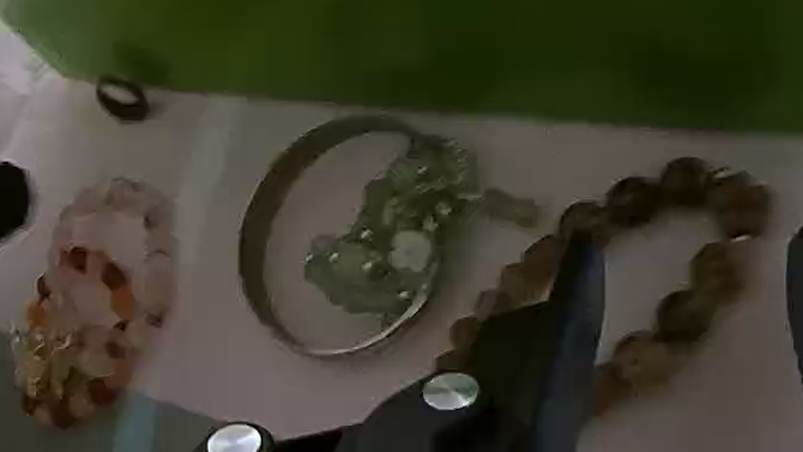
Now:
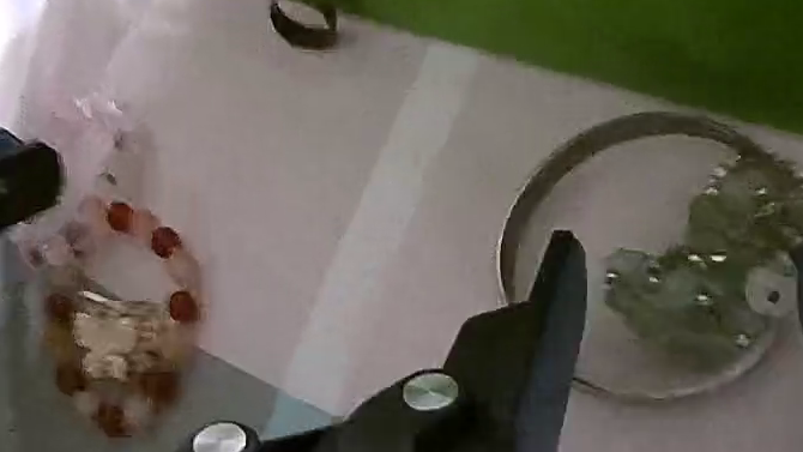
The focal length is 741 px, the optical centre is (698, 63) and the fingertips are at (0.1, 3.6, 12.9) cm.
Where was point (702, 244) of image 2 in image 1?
[369, 221]
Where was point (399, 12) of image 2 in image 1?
[190, 79]
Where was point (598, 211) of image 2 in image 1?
[315, 207]
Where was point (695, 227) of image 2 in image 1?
[367, 207]
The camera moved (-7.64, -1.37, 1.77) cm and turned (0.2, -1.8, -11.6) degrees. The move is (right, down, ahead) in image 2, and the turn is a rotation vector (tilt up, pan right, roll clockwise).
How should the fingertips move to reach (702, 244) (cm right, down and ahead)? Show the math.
Same point in image 1: (369, 221)
Lens distortion: too large to triangulate
Depth ≈ 14.4 cm
Right of the camera = (x - centre x) · depth / focal length = (702 - 698) · 14.4 / 741 = 0.1 cm
Down from the camera = (y - centre y) · depth / focal length = (244 - 63) · 14.4 / 741 = 3.5 cm
Offset = (right, down, depth) - fingertips = (0.1, 3.5, 14.4) - (0.1, 3.6, 12.9) = (0.0, -0.1, 1.5) cm
Is that point where the fingertips would close? maybe
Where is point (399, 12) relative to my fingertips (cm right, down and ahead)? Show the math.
Same point in image 1: (190, 79)
Lens distortion: too large to triangulate
Depth ≈ 17.3 cm
Right of the camera ≈ -7.4 cm
Down from the camera ≈ -1.3 cm
Offset = (right, down, depth) - fingertips = (-7.4, -1.3, 17.3) - (0.1, 3.6, 12.9) = (-7.5, -4.9, 4.4) cm
Is that point where the fingertips would close? no
